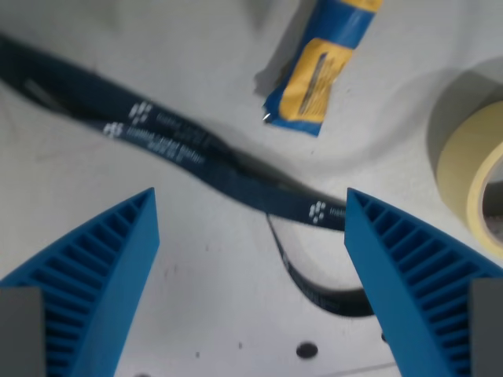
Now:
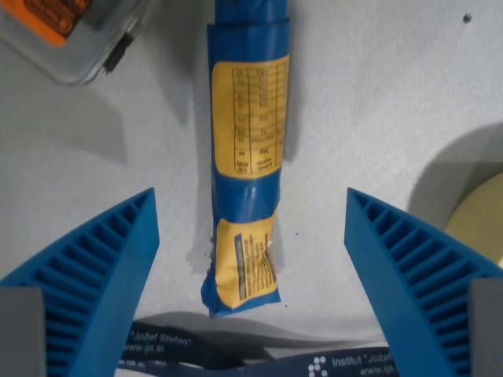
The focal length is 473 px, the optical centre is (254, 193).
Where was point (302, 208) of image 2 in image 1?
[363, 70]
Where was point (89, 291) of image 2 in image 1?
on the gripper
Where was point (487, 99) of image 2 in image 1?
out of view
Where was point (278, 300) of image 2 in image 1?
[316, 135]
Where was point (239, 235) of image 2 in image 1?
[325, 53]
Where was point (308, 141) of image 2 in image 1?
[393, 13]
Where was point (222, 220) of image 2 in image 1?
[314, 38]
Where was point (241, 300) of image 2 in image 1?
[298, 115]
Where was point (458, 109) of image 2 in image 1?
out of view
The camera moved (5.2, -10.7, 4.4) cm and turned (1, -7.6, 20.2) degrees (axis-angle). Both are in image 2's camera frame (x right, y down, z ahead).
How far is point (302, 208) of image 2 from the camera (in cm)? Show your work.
Same point in image 1: (363, 70)
Lens distortion: small
Without the rotation = (363, 70) rotated by (-1, 7.6, -20.2) degrees = (379, 33)
Parallax in y = 33 - 208 = -175 px
Pixels from centre = 33 - 193 = -160 px
Depth = (focal length * move down - pixels from centre * move ahead) / parallax = (473 * (-10.7) - (-160) * 4.4) / (-175) = (-5061.1 - (-704)) / (-175) = -4357.1 / (-175) = 24.9 cm
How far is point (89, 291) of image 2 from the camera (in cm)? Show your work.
Same point in image 1: it moves with the camera, so can't triangulate
Depth by eye ≈ 10.7 cm
